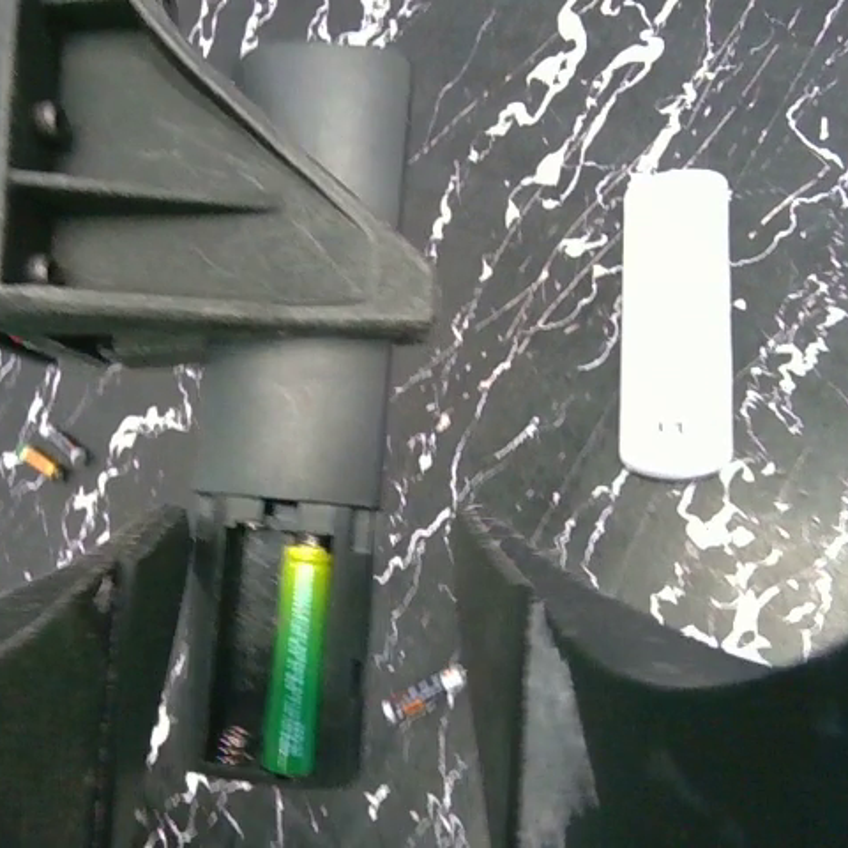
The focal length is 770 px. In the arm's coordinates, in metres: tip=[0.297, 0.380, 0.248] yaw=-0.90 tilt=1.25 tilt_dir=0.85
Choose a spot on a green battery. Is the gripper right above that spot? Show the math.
Green battery: at (290, 732)
Where the gripper would land: (316, 522)
Offset right in the picture ≈ -0.007 m
Offset up in the picture ≈ -0.038 m
Picture right, in the arm's axes = (cos(yaw), sin(yaw)) = (cos(-0.90), sin(-0.90)) = (0.622, -0.783)
Picture up, in the arm's axes = (-sin(yaw), cos(yaw)) = (0.783, 0.622)
Move = offset right · picture right + offset up · picture up = -0.007 · (0.622, -0.783) + (-0.038) · (0.783, 0.622) = (-0.034, -0.018) m
Target = tip + move = (0.297, 0.380) + (-0.034, -0.018) = (0.263, 0.362) m
Length of the move = √((-0.034)² + (-0.018)²) = 0.038 m
Lined up (within 0.02 m)? 0.038 ≥ 0.02, so no
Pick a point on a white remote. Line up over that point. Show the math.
White remote: at (675, 274)
Where the gripper would land: (316, 522)
Offset right in the picture ≈ 0.063 m
Offset up in the picture ≈ 0.144 m
Picture right, in the arm's axes = (cos(yaw), sin(yaw)) = (cos(-0.90), sin(-0.90)) = (0.622, -0.783)
Picture up, in the arm's axes = (-sin(yaw), cos(yaw)) = (0.783, 0.622)
Move = offset right · picture right + offset up · picture up = 0.063 · (0.622, -0.783) + 0.144 · (0.783, 0.622) = (0.152, 0.040) m
Target = tip + move = (0.297, 0.380) + (0.152, 0.040) = (0.449, 0.420) m
Length of the move = √(0.152² + 0.040²) = 0.157 m
Lined up already (within 0.02 m)? 0.157 ≥ 0.02, so no
